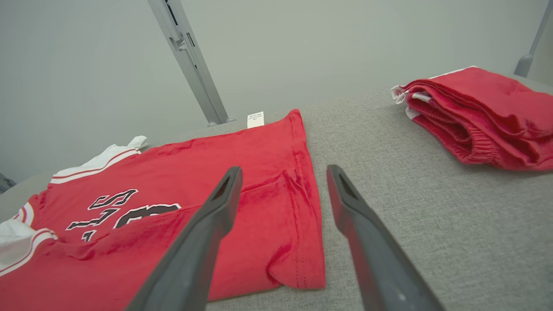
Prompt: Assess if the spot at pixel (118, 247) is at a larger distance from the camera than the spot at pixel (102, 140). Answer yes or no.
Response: no

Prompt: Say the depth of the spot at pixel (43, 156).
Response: about 0.80m

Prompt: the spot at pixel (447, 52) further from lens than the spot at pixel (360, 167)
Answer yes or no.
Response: yes

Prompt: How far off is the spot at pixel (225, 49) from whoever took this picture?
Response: about 0.59m

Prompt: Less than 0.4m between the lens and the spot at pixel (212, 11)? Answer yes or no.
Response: no

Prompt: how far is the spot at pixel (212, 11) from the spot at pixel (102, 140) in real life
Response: about 0.61m

